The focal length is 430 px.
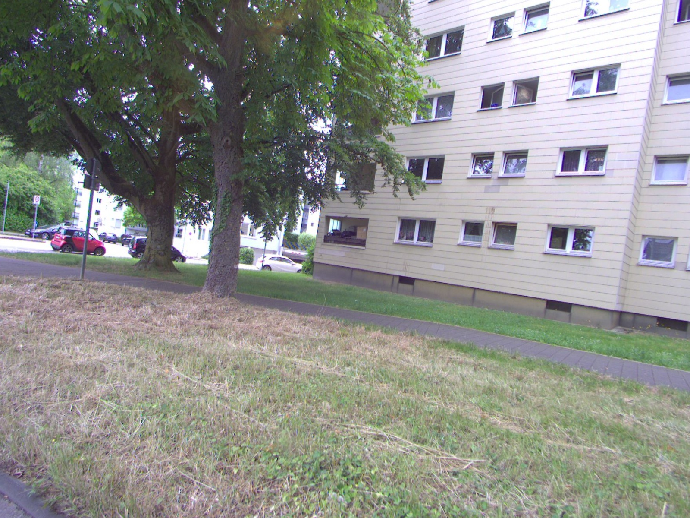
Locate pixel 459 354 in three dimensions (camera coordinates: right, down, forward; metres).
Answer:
(1.80, 1.44, 6.77)

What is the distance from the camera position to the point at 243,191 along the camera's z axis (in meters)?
7.84

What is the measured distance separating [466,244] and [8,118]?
17594 millimetres

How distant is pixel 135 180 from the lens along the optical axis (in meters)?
18.8

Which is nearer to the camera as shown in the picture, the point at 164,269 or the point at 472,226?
the point at 164,269

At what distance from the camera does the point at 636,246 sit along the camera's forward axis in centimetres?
1520

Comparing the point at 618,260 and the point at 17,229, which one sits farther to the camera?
the point at 17,229

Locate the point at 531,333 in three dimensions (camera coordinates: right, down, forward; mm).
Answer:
(4478, 1723, 10495)

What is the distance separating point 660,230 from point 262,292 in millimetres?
13271

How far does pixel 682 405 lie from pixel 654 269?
37.4 ft

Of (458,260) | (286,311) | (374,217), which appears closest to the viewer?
(286,311)

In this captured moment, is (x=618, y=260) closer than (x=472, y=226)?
Yes

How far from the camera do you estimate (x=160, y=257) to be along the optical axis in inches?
592

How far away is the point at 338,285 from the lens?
63.4ft

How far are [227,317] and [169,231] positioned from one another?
9988 millimetres

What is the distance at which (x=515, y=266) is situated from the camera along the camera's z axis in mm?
16190

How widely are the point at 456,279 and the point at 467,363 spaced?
1201cm

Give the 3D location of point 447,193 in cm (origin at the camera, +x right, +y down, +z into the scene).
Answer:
(425, -264, 1818)

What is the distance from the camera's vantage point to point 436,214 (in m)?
18.4

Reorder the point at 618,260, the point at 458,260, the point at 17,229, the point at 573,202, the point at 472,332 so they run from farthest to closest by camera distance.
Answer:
the point at 17,229 → the point at 458,260 → the point at 573,202 → the point at 618,260 → the point at 472,332

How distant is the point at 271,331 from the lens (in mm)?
6015

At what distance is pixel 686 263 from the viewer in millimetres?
14364

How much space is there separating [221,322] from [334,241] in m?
16.1
